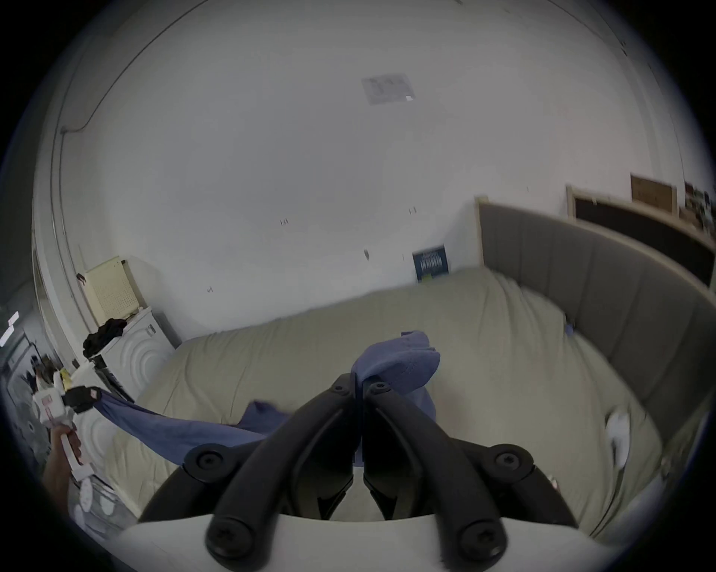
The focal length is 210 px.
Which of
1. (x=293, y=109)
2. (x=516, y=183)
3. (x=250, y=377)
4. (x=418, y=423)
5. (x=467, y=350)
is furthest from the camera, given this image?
(x=516, y=183)

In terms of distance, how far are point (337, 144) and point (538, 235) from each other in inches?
35.26

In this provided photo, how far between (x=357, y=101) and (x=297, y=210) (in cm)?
61.2

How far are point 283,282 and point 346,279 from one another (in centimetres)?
35.0

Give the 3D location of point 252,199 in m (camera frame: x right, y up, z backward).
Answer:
(-0.533, 0.438, -0.923)

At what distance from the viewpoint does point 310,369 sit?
25.97 inches

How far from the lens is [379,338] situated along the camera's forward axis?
0.71 m

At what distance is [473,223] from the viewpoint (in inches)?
38.74

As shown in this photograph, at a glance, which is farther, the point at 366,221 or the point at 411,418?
the point at 366,221

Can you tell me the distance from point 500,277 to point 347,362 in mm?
680

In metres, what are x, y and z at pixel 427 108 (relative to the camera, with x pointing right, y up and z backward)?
(0.337, 0.861, -0.746)

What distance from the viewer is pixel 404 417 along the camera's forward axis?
67mm

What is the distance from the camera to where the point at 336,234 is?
101.1cm

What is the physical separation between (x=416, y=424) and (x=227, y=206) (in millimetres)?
1213

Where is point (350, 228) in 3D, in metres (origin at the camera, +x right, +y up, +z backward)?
(-0.036, 0.283, -1.001)

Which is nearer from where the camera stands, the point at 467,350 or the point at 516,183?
the point at 467,350

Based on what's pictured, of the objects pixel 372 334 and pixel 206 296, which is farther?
pixel 206 296

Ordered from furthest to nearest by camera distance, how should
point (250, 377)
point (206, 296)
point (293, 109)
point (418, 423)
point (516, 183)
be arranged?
point (206, 296)
point (516, 183)
point (293, 109)
point (250, 377)
point (418, 423)

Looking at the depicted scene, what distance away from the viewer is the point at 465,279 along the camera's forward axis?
85.6 centimetres

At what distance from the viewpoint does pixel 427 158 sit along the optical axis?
85.8 cm

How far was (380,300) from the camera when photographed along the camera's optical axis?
960 millimetres

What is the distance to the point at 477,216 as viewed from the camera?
2.987 ft

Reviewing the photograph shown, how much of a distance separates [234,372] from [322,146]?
3.507 feet
